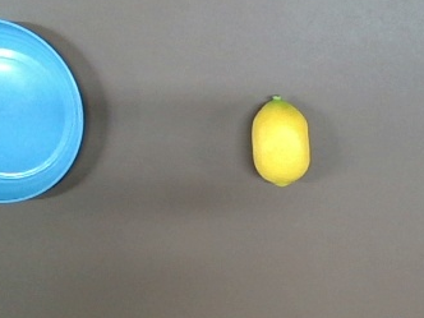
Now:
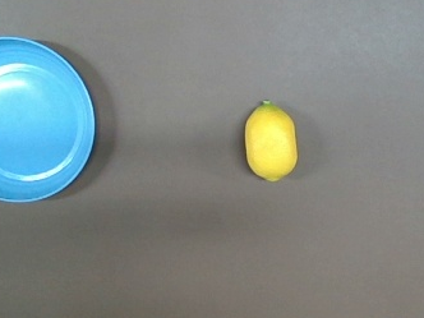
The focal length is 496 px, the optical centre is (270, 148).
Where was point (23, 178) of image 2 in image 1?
[4, 175]
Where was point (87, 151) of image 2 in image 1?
[75, 147]
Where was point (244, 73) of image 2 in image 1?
[252, 63]
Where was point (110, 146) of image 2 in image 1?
[101, 140]
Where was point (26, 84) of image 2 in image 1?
[6, 72]
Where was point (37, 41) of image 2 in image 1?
[18, 23]
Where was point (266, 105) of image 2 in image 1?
[276, 101]
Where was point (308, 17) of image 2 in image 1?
[326, 1]
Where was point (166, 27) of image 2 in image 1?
[165, 9]
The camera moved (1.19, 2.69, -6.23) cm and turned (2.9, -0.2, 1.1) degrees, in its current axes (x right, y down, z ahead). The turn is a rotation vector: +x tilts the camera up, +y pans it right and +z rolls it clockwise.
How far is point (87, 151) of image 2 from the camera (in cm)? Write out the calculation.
In image 1: (75, 147)
Lens distortion: small
Without the rotation = (75, 147) rotated by (-2.9, 0.2, -1.1) degrees = (77, 176)
Parallax in y = 176 - 151 = 25 px
Pixels from centre = 176 - 148 = 28 px
Depth = (focal length * move down - pixels from centre * move ahead) / parallax = (496 * 2.69 - 28 * (-6.23)) / 25 = (1334.24 - (-174.44)) / 25 = 1508.68 / 25 = 60.3 cm
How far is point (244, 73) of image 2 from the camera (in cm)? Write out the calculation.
In image 1: (252, 63)
Lens distortion: small
Without the rotation = (252, 63) rotated by (-2.9, 0.2, -1.1) degrees = (252, 89)
Parallax in y = 89 - 73 = 16 px
Pixels from centre = 89 - 148 = -59 px
Depth = (focal length * move down - pixels from centre * move ahead) / parallax = (496 * 2.69 - (-59) * (-6.23)) / 16 = (1334.24 - 367.57) / 16 = 966.67 / 16 = 60.4 cm
